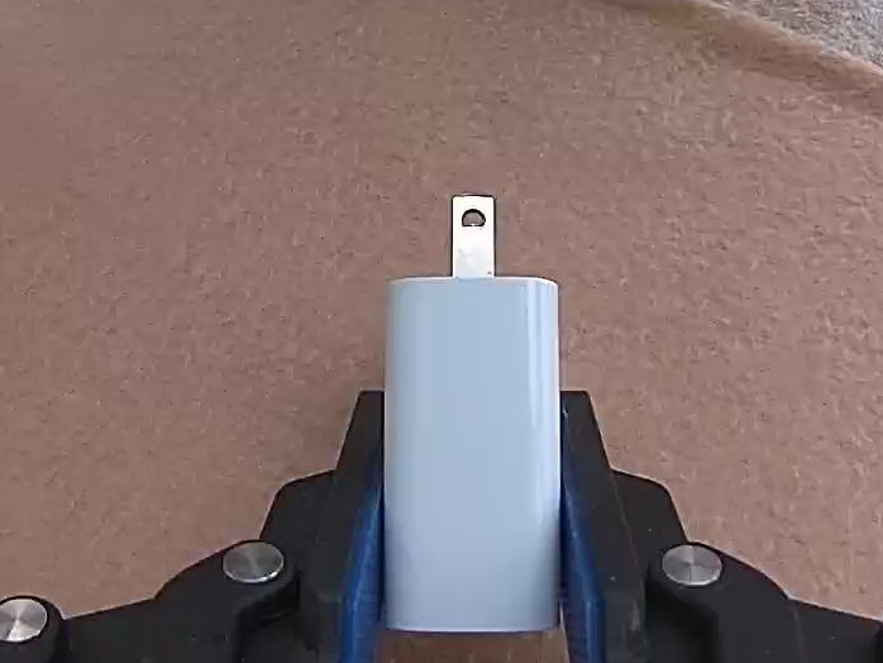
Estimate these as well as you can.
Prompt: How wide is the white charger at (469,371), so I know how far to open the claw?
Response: Around 0.023 m, I'd say.

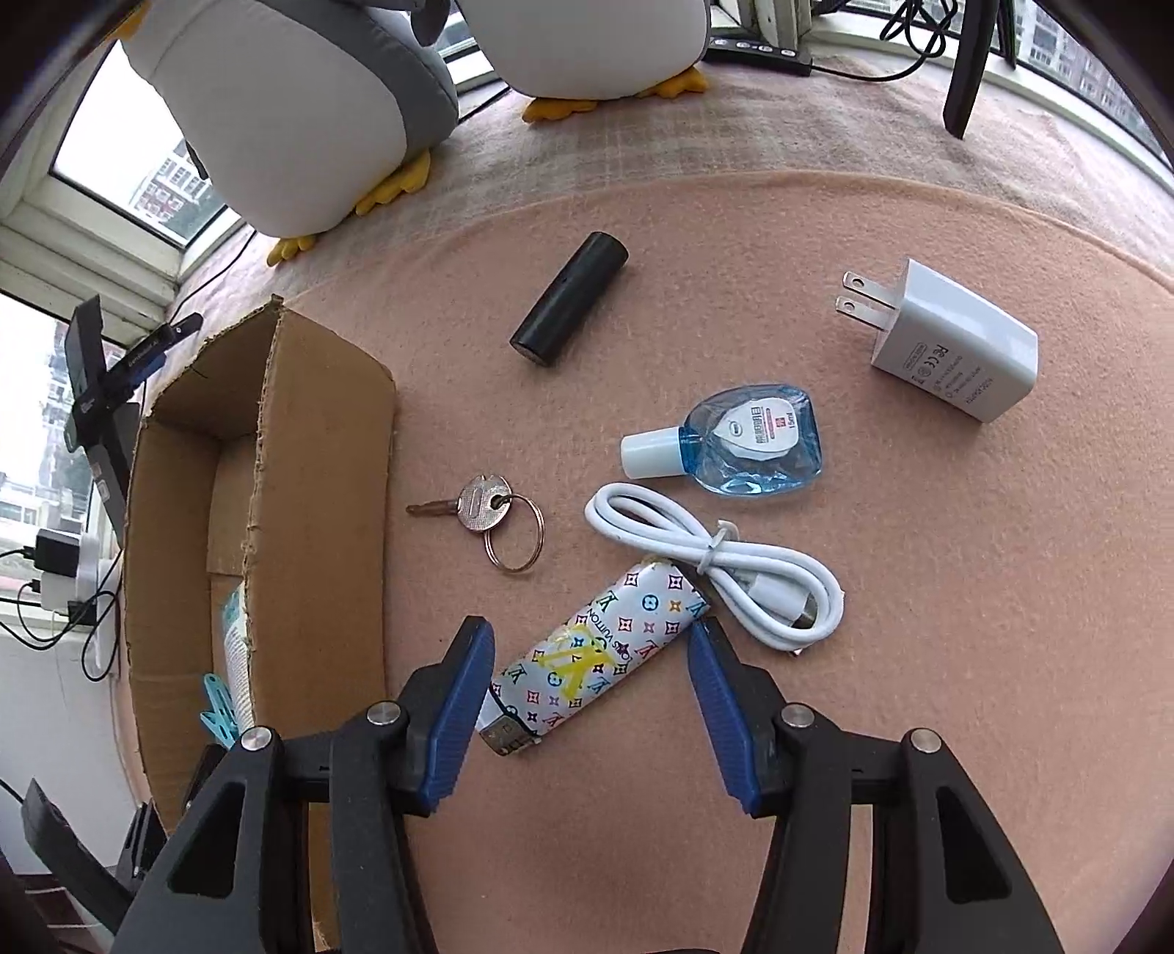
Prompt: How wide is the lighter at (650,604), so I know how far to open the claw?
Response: Around 0.022 m, I'd say.

